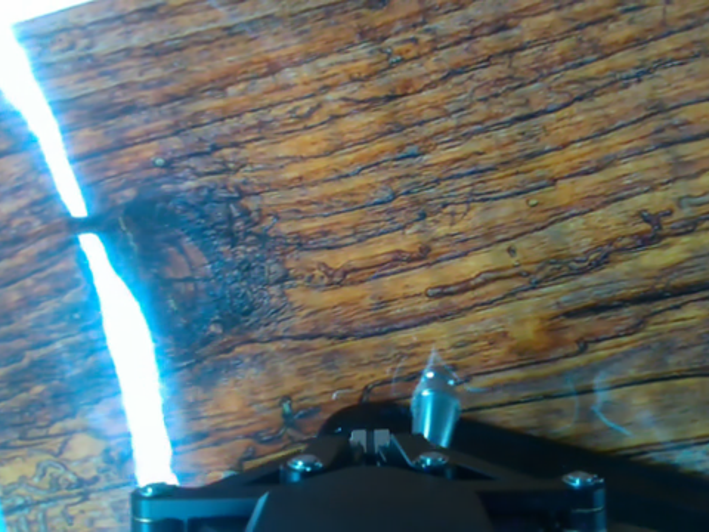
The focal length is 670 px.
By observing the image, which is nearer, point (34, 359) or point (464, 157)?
point (464, 157)

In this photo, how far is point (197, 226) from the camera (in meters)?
0.433

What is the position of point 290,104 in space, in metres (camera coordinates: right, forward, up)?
(-0.041, 0.425, 0.103)

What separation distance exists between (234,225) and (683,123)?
0.288 m

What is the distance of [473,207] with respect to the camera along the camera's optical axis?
16.49 inches

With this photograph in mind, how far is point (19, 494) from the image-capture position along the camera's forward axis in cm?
45.0

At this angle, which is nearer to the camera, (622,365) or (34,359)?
(622,365)

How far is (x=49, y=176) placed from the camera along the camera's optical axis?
439 mm

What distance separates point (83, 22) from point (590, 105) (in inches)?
12.76

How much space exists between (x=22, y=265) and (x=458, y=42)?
1.029ft

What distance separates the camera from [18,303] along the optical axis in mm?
445

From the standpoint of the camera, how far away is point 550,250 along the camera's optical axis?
416 millimetres

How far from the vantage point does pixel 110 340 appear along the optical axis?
1.447ft

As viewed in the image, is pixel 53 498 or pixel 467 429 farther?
pixel 53 498

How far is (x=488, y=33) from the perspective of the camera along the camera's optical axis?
41.3 cm

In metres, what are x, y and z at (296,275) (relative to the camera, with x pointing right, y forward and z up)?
(-0.037, 0.430, -0.006)

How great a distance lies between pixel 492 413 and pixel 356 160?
0.599ft

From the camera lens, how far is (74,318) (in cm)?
44.2

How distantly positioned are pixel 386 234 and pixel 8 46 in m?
0.270

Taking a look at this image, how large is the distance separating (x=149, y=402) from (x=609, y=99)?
1.147 feet

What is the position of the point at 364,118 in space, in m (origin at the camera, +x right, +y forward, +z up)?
(0.006, 0.422, 0.093)
